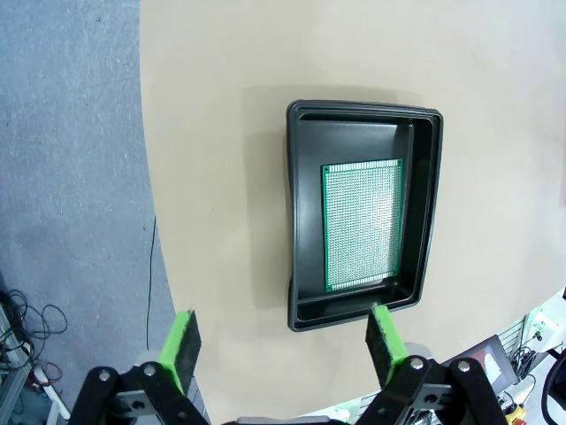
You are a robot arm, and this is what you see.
The camera's distance to point (386, 147) comes out to 27.0 cm.
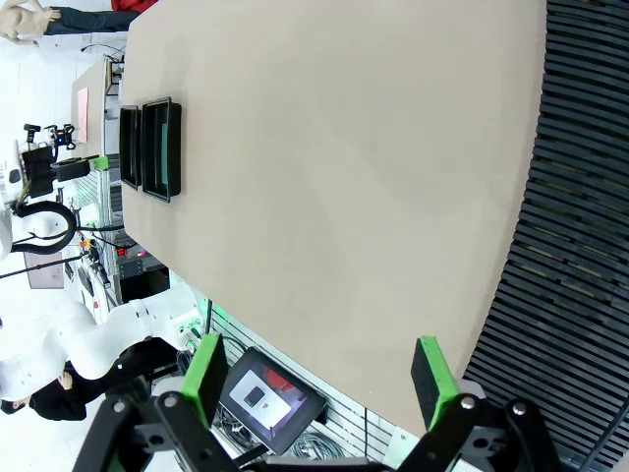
The camera's distance to the long black slotted rack @ (580, 246) comes out to 19.3 cm.
